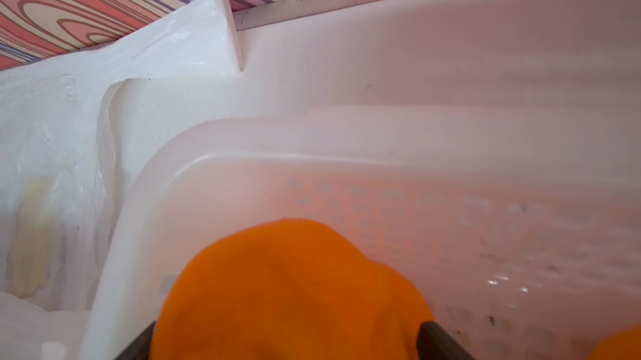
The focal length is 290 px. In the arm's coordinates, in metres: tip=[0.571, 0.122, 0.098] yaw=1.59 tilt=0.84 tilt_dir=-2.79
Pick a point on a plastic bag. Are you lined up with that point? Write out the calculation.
Plastic bag: pixel (3, 190)
Spot straight below the gripper: (294, 338)
Error right in the picture ≈ -0.340 m
Error up in the picture ≈ 0.092 m
Picture right, in the arm's axes = (cos(yaw), sin(yaw)) = (cos(1.59), sin(1.59)) = (-0.019, 1.000)
Picture up, in the arm's axes = (-sin(yaw), cos(yaw)) = (-1.000, -0.019)
Move = error right × picture right + error up × picture up = -0.340 × (-0.019, 1.000) + 0.092 × (-1.000, -0.019) = (-0.086, -0.342) m
New position = tip + move = (0.571, 0.122) + (-0.086, -0.342) = (0.485, -0.220) m
Distance to move = √((-0.086)² + (-0.342)²) = 0.353 m
Lined up (within 0.02 m)? 0.353 ≥ 0.02, so no
